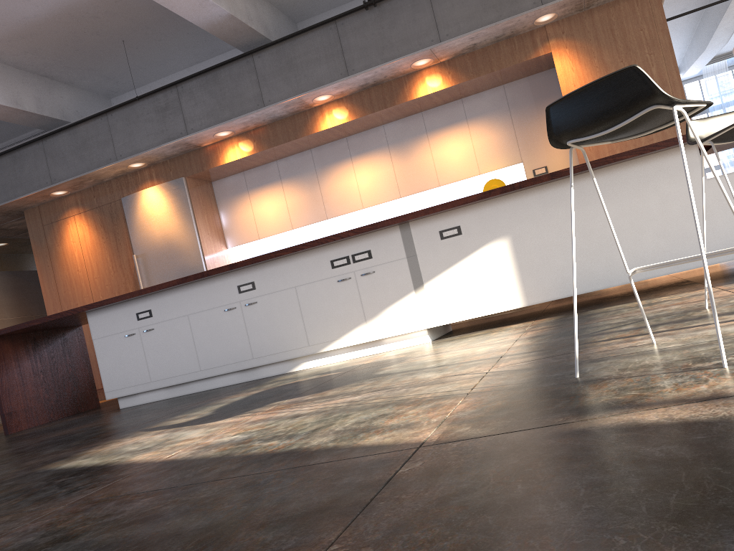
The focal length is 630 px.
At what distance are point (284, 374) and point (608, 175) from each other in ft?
9.38

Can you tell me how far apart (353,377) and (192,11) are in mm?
4285

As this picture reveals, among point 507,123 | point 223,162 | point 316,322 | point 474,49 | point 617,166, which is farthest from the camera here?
point 223,162

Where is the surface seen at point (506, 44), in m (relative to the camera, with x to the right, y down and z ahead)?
(1.15, -2.51, 6.52)

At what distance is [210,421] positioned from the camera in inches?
121

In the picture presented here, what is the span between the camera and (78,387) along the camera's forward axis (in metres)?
6.74

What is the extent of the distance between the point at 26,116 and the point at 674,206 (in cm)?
709

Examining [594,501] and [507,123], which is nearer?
[594,501]

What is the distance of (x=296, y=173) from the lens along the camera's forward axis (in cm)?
790

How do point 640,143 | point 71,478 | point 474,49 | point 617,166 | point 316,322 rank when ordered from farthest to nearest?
point 474,49
point 640,143
point 316,322
point 617,166
point 71,478

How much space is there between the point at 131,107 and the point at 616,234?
5742 millimetres

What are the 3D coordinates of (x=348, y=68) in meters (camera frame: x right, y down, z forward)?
(-0.48, -2.27, 6.53)

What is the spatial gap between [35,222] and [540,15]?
6.85m

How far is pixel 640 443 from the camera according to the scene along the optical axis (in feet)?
3.75

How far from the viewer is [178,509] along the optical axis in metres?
1.48

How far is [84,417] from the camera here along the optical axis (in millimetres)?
5636

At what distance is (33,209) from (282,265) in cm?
527

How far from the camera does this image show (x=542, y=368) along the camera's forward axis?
7.43 feet

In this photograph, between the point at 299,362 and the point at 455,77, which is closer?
the point at 299,362

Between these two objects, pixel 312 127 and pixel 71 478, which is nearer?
pixel 71 478

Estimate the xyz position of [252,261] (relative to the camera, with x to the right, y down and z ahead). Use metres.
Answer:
(-1.12, -0.22, 5.02)

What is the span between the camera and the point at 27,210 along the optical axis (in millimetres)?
8503

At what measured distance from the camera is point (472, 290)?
462 cm
